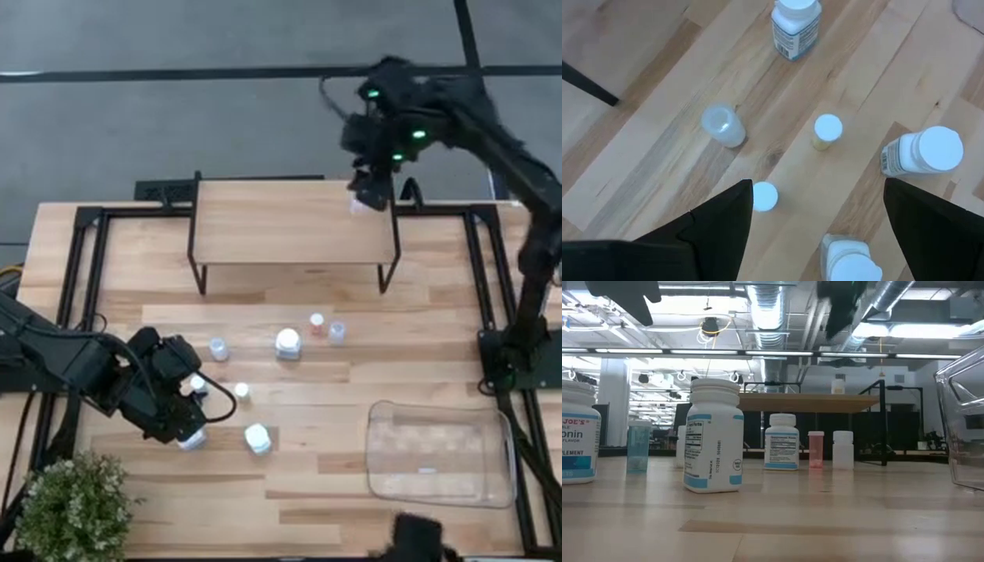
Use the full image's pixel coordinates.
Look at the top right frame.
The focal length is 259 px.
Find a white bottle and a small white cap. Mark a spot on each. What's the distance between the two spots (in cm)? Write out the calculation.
White bottle: at (850, 263), depth ≈ 19.7 cm
Small white cap: at (765, 197), depth ≈ 22.7 cm
Offset across the image ≈ 8.2 cm
Depth offset = 22.7 - 19.7 = 3.0 cm
Distance = √(offset across the image² + depth offset²) = √(8.2² + 3.0²) = 8.7 cm
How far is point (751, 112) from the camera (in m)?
0.308
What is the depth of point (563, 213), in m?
0.280
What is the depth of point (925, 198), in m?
0.083
